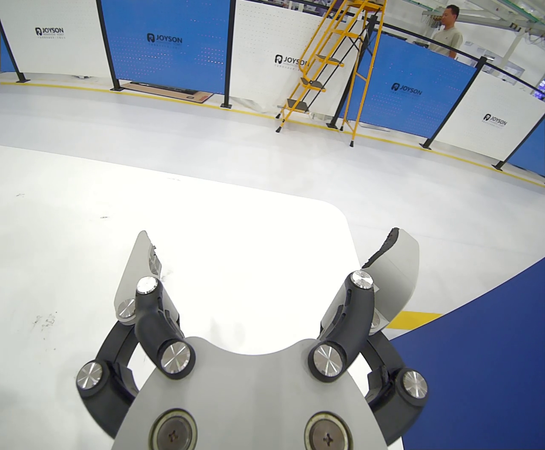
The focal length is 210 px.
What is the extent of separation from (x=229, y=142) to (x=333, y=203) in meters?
1.138

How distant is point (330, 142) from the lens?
7.684ft

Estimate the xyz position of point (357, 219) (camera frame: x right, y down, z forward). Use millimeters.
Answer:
(718, 5, 1466)

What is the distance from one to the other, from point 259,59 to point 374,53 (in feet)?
3.810

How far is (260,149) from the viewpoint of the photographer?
1967 mm

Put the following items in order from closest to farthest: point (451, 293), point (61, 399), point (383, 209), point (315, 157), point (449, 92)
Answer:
point (61, 399) < point (451, 293) < point (383, 209) < point (315, 157) < point (449, 92)

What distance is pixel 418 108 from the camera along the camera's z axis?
97.40 inches

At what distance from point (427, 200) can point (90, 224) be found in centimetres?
235.7

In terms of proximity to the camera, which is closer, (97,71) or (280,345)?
(280,345)

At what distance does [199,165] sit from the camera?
1.651 m

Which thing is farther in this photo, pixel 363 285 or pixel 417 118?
pixel 417 118

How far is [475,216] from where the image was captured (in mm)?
1735

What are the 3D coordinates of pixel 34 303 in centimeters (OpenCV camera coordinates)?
(-26.8, 10.1, 23.1)

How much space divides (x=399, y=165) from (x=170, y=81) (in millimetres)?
2818

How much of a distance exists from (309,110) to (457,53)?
192.5cm

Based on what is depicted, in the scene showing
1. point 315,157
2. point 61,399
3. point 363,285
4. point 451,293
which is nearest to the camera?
point 363,285

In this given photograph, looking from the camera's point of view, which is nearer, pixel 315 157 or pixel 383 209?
pixel 383 209

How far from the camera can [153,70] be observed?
2285 millimetres

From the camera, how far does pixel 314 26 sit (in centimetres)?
190.3

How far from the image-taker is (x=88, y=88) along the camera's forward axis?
2427 millimetres

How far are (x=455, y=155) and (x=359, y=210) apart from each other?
8.738 feet

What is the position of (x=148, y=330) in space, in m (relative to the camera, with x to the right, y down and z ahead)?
(-0.038, 0.038, 0.070)

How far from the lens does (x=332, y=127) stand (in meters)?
2.607
